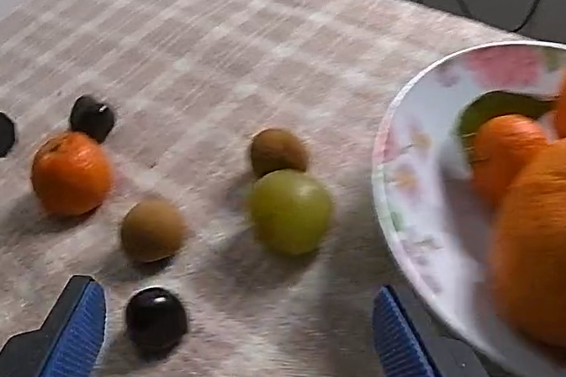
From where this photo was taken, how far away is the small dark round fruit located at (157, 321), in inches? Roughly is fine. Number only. 7
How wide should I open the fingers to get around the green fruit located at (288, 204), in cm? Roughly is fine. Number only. 3
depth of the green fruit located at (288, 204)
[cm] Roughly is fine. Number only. 19
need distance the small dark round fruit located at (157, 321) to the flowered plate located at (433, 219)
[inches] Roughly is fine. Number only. 4
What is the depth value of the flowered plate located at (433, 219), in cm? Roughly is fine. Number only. 18
